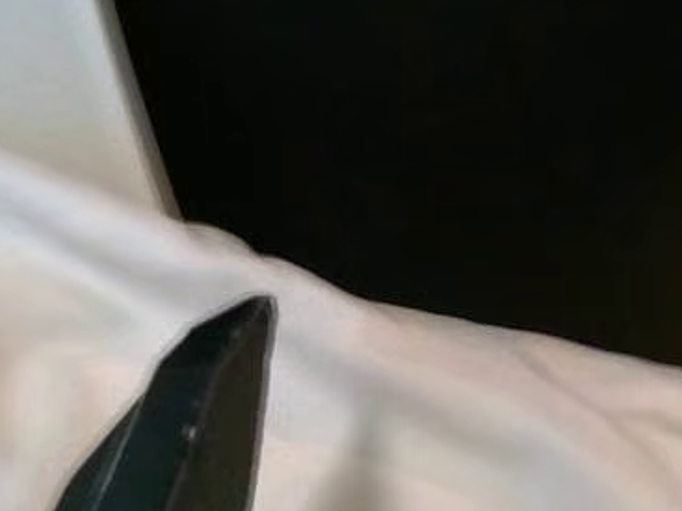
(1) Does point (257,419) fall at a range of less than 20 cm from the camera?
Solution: yes
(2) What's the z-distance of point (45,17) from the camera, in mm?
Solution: Roughly 274 mm.
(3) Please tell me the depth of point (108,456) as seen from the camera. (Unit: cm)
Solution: About 7.9 cm.
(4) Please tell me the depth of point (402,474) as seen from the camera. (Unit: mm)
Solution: I'd estimate 151 mm.
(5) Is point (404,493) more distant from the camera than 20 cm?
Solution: no
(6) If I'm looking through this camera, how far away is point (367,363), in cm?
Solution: Roughly 16.0 cm.
